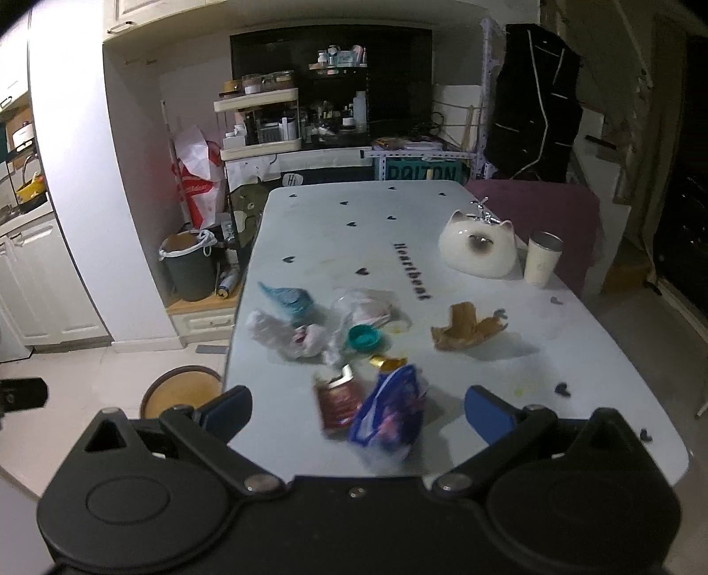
(1) What's farther from the viewpoint: the blue wrapper near <390, 414> or the table near <575, 354>?
Solution: table
(2) i need the depth for point <593, 205>
[mm] Just the number.
Solution: 1203
(3) Given point <127, 399> and point <423, 448>, return the one farther from the camera.
Solution: point <127, 399>
(4) camera to point <390, 263> distance pls
[mm] Just the number.
Solution: 704
(5) Between point <522, 213> and point <248, 444>, which is at greater depth?
Solution: point <522, 213>
(6) Guess how far point <356, 470> is from the lens. [mm] Just the number.
Solution: 352
(7) Determine the distance from the blue wrapper near <390, 414> to the table near <575, 354>. [mm] Just the number.
Solution: 369
